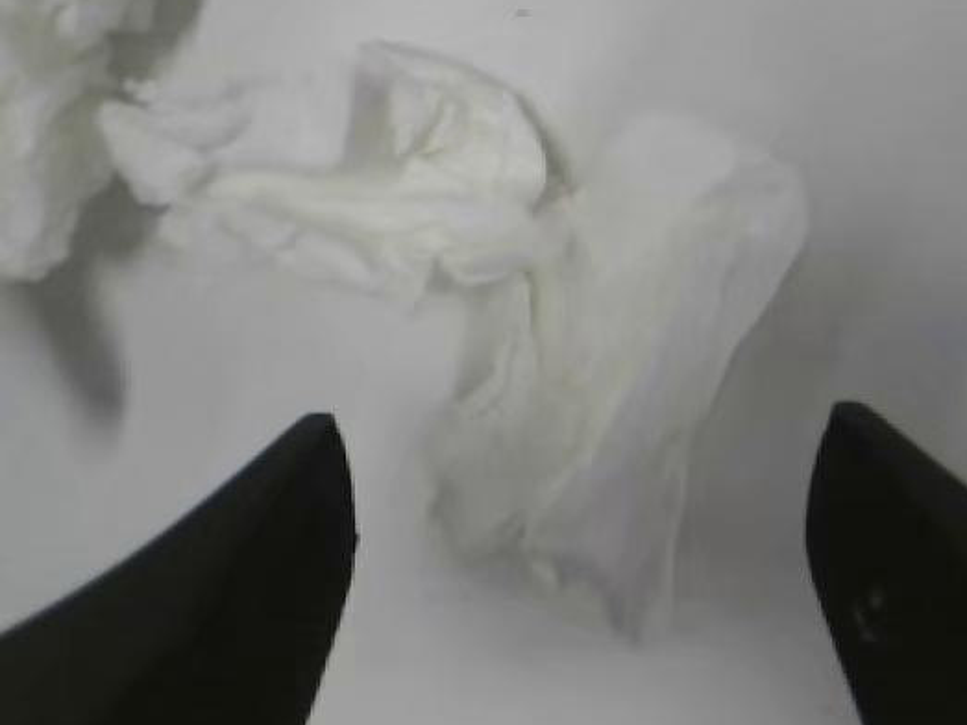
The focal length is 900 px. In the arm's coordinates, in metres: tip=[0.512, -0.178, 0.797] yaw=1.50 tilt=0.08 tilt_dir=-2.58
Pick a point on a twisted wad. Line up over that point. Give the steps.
Twisted wad: at (574, 368)
Where the gripper would land: (590, 421)
Error right in the image ~ -0.003 m
Error up in the image ~ 0.008 m
Image right, in the arm's axes = (cos(yaw), sin(yaw)) = (cos(1.50), sin(1.50)) = (0.071, 0.997)
Image up, in the arm's axes = (-sin(yaw), cos(yaw)) = (-0.997, 0.071)
Move = error right * image right + error up * image up = -0.003 * (0.071, 0.997) + 0.008 * (-0.997, 0.071) = (-0.008, -0.002) m
Target = tip + move = (0.512, -0.178) + (-0.008, -0.002) = (0.504, -0.180) m
Length of the move = sqrt((-0.008)**2 + (-0.002)**2) = 0.008 m
Lined up before the move (within 0.02 m)? 0.008 < 0.02, so yes
